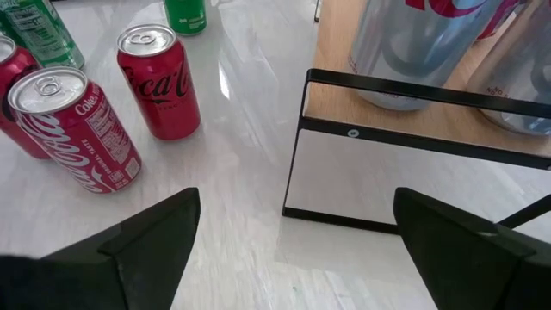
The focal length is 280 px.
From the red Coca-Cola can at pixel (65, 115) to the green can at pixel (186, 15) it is 31 centimetres.
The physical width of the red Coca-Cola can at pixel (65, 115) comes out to 7 centimetres.
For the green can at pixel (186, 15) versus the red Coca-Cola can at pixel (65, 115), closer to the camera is the red Coca-Cola can.
